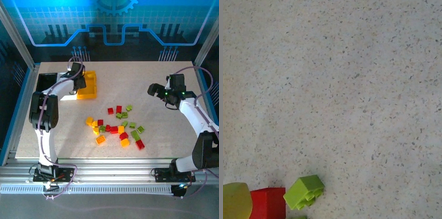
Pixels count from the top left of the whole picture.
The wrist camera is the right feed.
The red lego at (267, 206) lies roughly 9.0 inches from the fingertips.
